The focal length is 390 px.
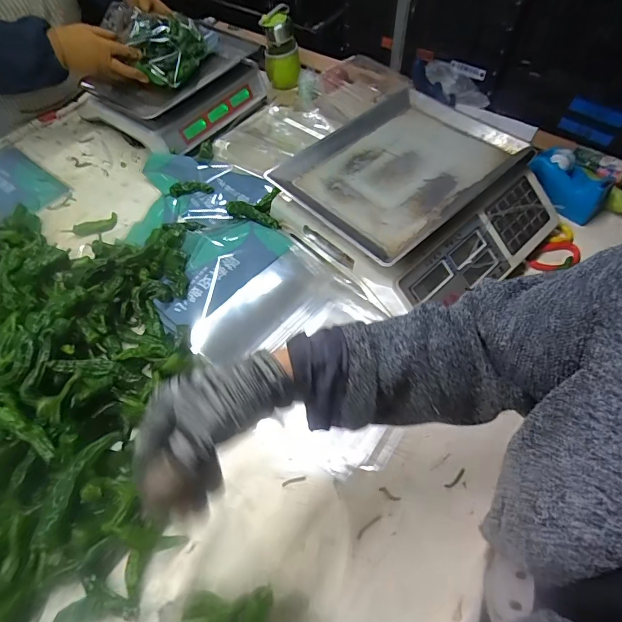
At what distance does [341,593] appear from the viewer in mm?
428

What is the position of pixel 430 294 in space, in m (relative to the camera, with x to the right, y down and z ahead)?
(0.169, -0.024, 0.551)

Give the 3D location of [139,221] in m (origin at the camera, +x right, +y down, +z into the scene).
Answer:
(-0.312, -0.162, 0.713)

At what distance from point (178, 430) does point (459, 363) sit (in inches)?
8.77

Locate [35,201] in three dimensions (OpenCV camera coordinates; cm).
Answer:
(-54.2, -21.5, 77.0)

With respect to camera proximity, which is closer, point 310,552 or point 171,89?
point 310,552

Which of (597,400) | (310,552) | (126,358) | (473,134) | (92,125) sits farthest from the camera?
(92,125)

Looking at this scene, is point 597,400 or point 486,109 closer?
point 597,400

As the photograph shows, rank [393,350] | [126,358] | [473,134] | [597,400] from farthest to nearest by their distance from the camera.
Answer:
[473,134], [126,358], [393,350], [597,400]

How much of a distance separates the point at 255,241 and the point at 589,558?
56.9 centimetres

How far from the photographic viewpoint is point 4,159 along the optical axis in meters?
0.83

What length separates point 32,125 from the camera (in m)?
0.87

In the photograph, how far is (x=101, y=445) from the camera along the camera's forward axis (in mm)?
467

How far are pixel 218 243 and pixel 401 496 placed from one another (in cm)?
45.0

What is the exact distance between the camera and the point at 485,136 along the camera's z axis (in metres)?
0.65

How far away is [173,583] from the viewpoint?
42.7 cm

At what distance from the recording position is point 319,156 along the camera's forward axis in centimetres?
64.1

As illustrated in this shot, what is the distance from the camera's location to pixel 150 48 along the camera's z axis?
0.73 m

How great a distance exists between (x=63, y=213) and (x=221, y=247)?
361mm

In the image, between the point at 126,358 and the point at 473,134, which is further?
the point at 473,134

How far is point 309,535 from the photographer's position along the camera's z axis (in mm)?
459

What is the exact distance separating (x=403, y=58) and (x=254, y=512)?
2.818ft

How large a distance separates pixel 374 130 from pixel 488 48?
36.1 cm
